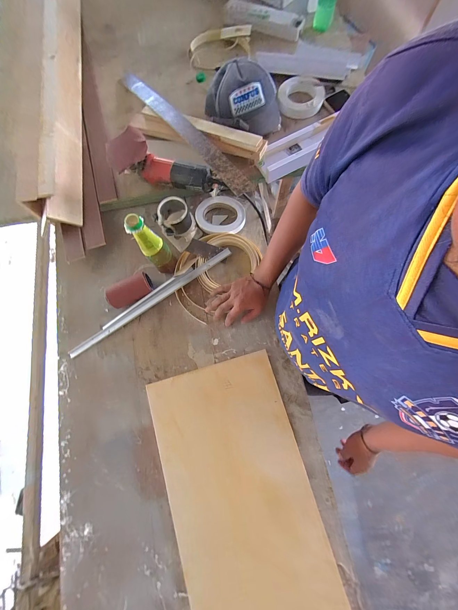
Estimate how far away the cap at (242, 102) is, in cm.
64.9
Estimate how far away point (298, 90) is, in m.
0.688
